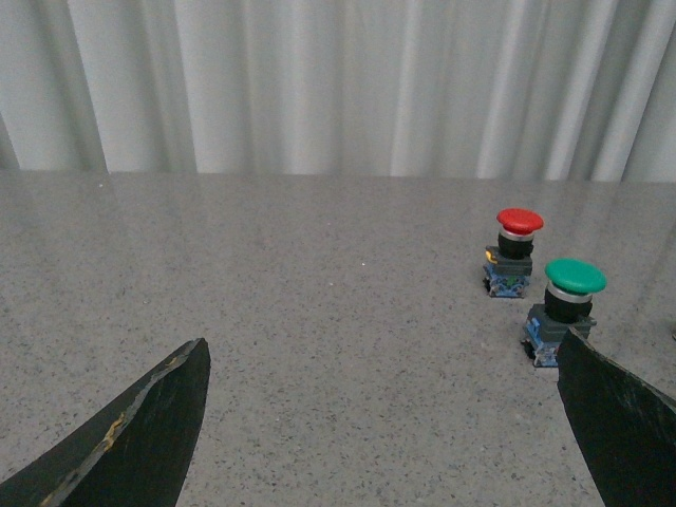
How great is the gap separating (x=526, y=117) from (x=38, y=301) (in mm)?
681

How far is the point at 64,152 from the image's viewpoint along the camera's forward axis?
0.690 meters

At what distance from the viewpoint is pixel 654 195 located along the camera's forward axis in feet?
2.044

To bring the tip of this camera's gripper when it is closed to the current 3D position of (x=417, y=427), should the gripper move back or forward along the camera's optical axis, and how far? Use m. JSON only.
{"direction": "forward", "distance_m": 0.161}

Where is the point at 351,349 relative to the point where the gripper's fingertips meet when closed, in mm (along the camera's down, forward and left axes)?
(47, 223, -2)

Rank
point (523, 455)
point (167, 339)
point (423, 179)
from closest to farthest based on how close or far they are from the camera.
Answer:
point (523, 455) < point (167, 339) < point (423, 179)

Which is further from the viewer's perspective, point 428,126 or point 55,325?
point 428,126

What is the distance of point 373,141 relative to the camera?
2.194 feet

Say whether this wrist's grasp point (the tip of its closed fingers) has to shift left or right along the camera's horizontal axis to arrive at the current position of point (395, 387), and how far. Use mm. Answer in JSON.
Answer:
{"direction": "right", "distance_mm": 31}

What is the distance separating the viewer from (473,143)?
670mm

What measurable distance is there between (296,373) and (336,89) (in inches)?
18.84

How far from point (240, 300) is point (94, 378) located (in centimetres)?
12.8

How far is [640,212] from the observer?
56.7cm

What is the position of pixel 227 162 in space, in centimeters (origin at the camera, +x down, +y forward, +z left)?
(-15.9, 68.4, 17.9)

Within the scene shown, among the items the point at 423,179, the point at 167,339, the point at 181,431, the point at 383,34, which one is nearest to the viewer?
the point at 181,431

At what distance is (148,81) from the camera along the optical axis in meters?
0.645

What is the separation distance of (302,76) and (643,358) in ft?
1.748

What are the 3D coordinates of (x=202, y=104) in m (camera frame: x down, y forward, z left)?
(-0.235, 0.634, 0.204)

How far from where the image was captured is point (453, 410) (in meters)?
0.275

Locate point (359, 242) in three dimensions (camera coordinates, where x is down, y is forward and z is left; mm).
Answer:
(-20, 481, -25)

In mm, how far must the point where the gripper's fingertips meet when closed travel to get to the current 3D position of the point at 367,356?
222

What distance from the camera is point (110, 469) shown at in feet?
0.206

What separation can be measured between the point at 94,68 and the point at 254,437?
0.609 meters

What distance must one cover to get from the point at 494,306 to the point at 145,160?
0.594 metres

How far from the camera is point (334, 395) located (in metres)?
0.284

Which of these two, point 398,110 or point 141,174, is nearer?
point 398,110

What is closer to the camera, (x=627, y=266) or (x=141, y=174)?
(x=627, y=266)
